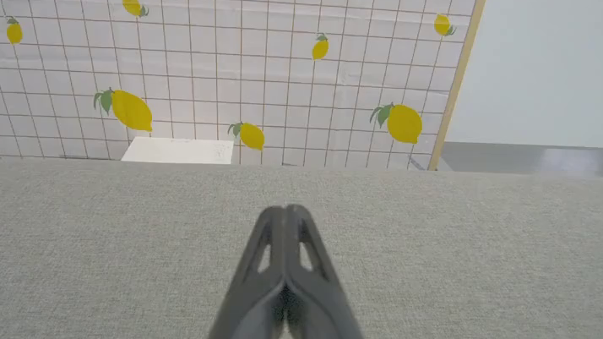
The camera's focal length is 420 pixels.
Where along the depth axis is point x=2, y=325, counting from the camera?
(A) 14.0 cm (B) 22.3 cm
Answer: B
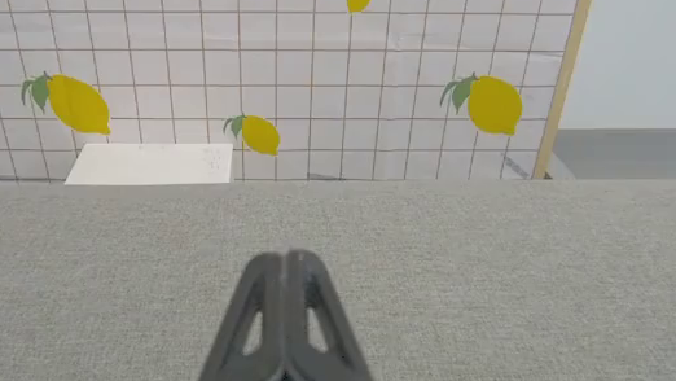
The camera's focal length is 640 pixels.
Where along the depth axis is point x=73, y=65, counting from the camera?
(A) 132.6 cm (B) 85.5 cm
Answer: B
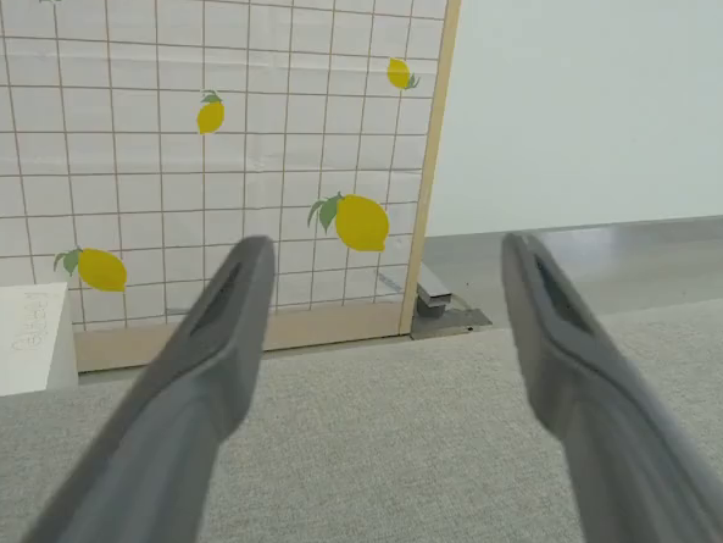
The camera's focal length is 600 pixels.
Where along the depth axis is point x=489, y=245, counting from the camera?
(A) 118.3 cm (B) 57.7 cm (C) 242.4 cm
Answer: A
